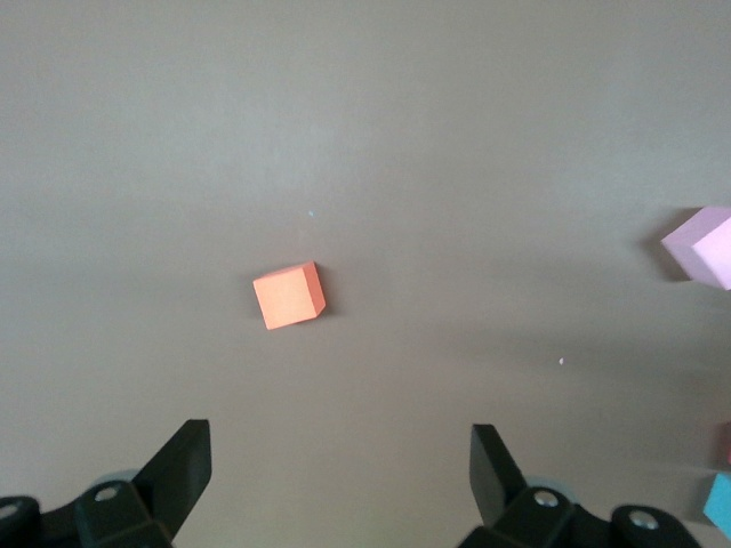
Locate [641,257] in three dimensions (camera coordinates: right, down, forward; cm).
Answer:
(32.5, -2.6, 52.5)

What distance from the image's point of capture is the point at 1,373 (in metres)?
0.631

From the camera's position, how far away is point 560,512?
3.93 inches

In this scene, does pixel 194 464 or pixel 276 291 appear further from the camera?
pixel 276 291

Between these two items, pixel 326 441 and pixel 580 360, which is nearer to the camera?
pixel 580 360

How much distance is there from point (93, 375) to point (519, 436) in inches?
23.27

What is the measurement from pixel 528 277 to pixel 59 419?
26.84 inches

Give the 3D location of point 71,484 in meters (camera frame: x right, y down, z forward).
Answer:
(-0.443, 0.307, 0.653)

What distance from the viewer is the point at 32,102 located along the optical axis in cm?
55.9

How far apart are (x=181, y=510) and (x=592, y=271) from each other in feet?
1.724

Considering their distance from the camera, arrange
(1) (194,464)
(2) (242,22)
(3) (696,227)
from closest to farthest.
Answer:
(1) (194,464), (3) (696,227), (2) (242,22)

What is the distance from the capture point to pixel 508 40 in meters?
0.497

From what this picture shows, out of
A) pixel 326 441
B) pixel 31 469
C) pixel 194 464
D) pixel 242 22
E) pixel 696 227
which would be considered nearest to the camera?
pixel 194 464

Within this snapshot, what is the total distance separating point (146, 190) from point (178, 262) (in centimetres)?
10.0

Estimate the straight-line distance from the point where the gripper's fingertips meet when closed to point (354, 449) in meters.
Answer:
0.469

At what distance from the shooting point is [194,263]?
57.6 centimetres

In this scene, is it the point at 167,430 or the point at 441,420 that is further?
the point at 167,430

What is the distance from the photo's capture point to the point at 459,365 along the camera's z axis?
1.863 feet

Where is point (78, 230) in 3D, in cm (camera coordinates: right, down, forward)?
(-38.6, -6.5, 58.3)

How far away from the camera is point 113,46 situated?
0.538 m

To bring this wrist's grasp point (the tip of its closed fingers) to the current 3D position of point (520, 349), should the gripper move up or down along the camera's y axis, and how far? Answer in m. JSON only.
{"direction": "down", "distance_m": 0.027}

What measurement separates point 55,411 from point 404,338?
1.695 feet

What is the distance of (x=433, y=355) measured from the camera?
0.569m

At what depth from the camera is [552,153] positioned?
0.514 metres

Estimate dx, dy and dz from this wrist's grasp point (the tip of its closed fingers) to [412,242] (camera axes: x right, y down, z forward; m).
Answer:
(0.064, -0.107, 0.382)

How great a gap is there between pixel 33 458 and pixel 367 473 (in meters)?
0.497

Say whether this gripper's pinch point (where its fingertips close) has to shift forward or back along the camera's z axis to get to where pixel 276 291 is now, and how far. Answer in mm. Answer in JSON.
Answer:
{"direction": "forward", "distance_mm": 347}
